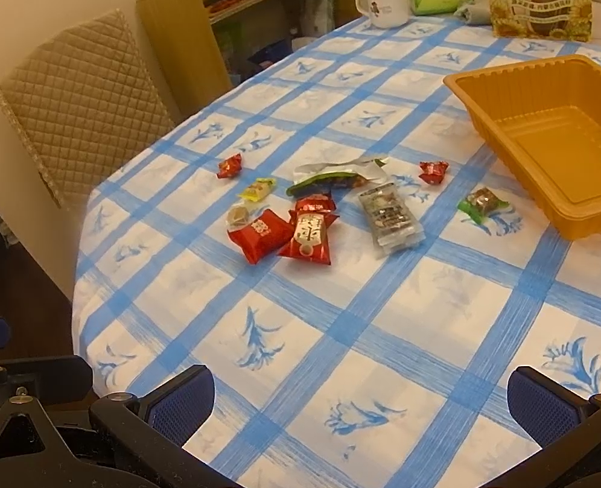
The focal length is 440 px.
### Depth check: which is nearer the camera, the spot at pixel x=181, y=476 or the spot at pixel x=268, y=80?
The spot at pixel x=181, y=476.

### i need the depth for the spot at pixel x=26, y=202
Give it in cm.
130.3 cm.

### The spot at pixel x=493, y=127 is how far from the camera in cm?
40.9 cm.

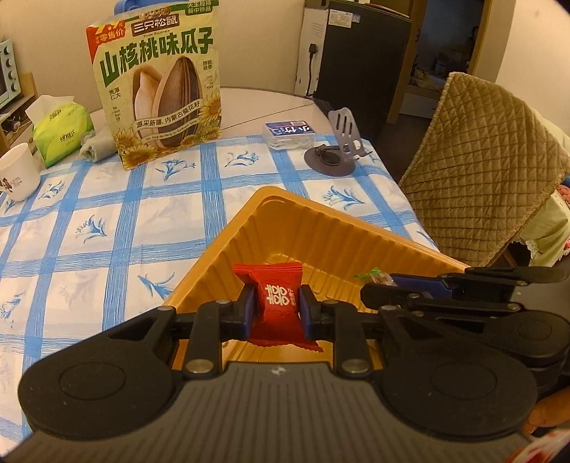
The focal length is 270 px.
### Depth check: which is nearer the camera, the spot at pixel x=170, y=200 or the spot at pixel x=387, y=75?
The spot at pixel x=170, y=200.

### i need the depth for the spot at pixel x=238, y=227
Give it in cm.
23.6 cm.

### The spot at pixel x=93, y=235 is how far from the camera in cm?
29.0 cm.

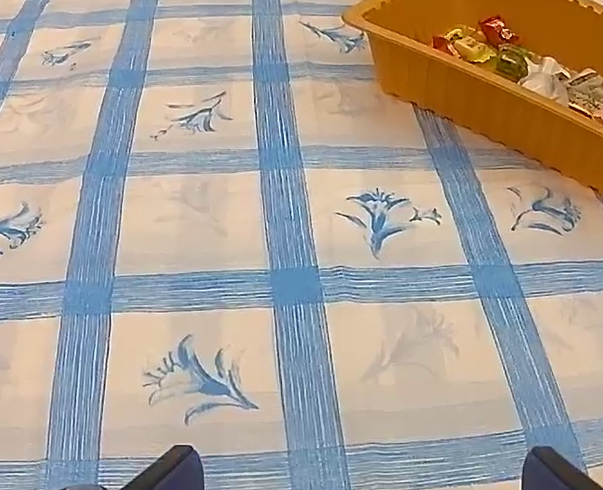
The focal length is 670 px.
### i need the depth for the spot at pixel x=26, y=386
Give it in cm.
33.0 cm.

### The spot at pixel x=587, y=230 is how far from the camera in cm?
43.3 cm.

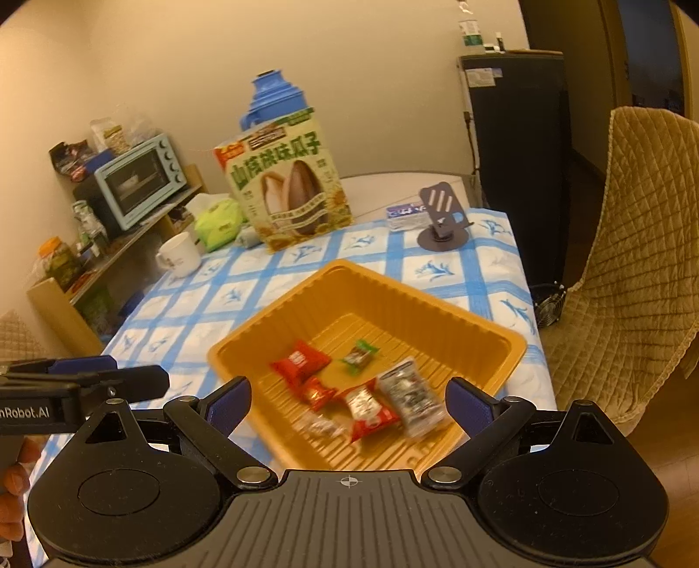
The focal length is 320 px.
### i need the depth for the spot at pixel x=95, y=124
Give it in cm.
103.8 cm.

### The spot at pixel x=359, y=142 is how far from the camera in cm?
116.1 cm.

